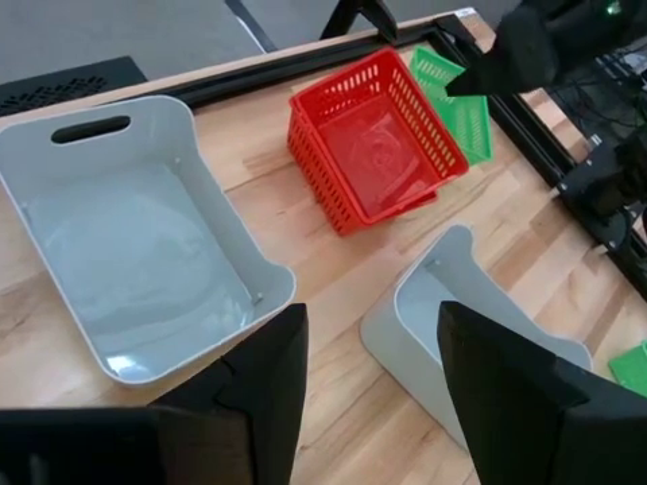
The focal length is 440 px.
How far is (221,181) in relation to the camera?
428mm

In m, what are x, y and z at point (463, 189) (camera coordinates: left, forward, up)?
(-0.187, 0.582, 0.071)

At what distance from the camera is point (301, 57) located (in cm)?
53.6

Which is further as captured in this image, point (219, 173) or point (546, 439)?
point (219, 173)

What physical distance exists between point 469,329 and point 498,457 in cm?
2.4

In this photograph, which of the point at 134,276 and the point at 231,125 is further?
the point at 231,125

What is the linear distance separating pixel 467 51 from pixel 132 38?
1.233m

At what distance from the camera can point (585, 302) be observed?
0.584 meters

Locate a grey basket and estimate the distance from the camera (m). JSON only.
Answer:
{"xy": [140, 243], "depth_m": 0.367}

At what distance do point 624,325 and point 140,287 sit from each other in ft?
2.048

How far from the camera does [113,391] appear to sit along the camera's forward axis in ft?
1.034

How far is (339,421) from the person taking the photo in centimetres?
37.1

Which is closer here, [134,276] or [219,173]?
[134,276]

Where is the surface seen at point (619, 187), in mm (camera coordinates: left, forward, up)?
(-420, 606, 78)

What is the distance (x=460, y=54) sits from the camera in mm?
692

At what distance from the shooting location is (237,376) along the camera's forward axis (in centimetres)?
6.8

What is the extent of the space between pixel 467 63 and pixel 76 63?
1.217 metres

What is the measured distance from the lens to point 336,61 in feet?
1.854
